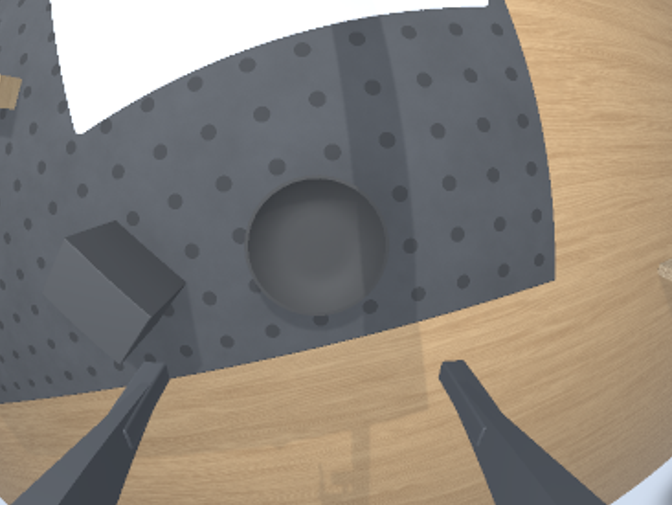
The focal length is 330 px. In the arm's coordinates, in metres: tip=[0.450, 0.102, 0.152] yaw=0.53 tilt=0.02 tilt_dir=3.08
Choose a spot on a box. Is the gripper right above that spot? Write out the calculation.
Box: at (111, 287)
Spot straight below the gripper: (306, 245)
Gap right in the image ≈ -0.147 m
Gap up in the image ≈ -0.010 m
Image right, in the arm's axes = (cos(yaw), sin(yaw)) = (cos(0.53), sin(0.53)) = (0.863, 0.506)
Image up, in the arm's axes = (-sin(yaw), cos(yaw)) = (-0.506, 0.863)
Move = gap right × image right + gap up × image up = -0.147 × (0.863, 0.506) + (-0.010) × (-0.506, 0.863) = (-0.122, -0.083) m
New position = tip + move = (0.450, 0.102) + (-0.122, -0.083) = (0.328, 0.019) m
Distance to move = √((-0.122)² + (-0.083)²) = 0.148 m
Lined up (within 0.02 m)? 0.148 ≥ 0.02, so no
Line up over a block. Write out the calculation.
Block: at (0, 92)
Spot straight below the gripper: (306, 245)
Gap right in the image ≈ -0.332 m
Gap up in the image ≈ 0.195 m
Image right, in the arm's axes = (cos(yaw), sin(yaw)) = (cos(0.53), sin(0.53)) = (0.863, 0.506)
Image up, in the arm's axes = (-sin(yaw), cos(yaw)) = (-0.506, 0.863)
Move = gap right × image right + gap up × image up = -0.332 × (0.863, 0.506) + 0.195 × (-0.506, 0.863) = (-0.385, 0.000) m
New position = tip + move = (0.450, 0.102) + (-0.385, 0.000) = (0.065, 0.102) m
Distance to move = √((-0.385)² + 0.000²) = 0.385 m
Lined up to begin with (within 0.02 m)? 0.385 ≥ 0.02, so no
